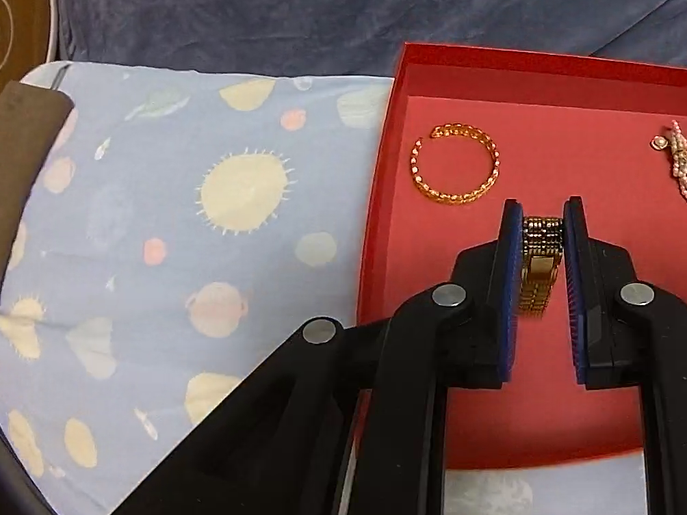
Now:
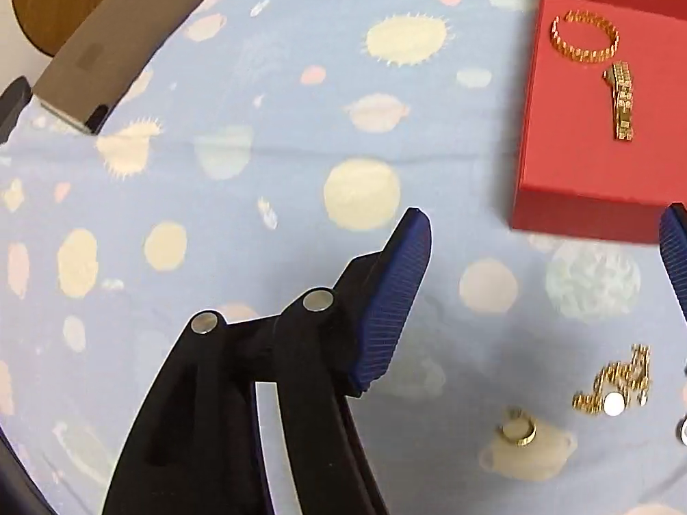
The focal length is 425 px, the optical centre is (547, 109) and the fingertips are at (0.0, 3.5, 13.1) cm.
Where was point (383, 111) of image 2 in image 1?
[222, 308]
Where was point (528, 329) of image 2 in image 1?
out of view
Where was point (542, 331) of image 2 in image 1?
out of view
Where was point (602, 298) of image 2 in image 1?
out of view
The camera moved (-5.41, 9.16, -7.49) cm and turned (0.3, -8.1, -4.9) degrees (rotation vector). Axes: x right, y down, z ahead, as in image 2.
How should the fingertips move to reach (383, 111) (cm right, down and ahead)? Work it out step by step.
Same point in image 1: (222, 308)
Lens distortion: too large to triangulate
Estimated depth ≈ 26.1 cm
Right of the camera ≈ -10.6 cm
Down from the camera ≈ 0.2 cm
Offset = (right, down, depth) - fingertips = (-10.6, 0.2, 26.1) - (0.0, 3.5, 13.1) = (-10.6, -3.3, 13.0) cm
If I closed now, would that point be between the fingertips? no
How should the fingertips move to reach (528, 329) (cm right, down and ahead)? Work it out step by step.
Same point in image 1: out of view, so can't triangulate
Estimated depth ≈ 19.0 cm
Right of the camera ≈ -0.9 cm
Down from the camera ≈ 10.9 cm
Offset = (right, down, depth) - fingertips = (-0.9, 10.9, 19.0) - (0.0, 3.5, 13.1) = (-0.9, 7.4, 5.9) cm
If I closed now, would that point be between the fingertips? no
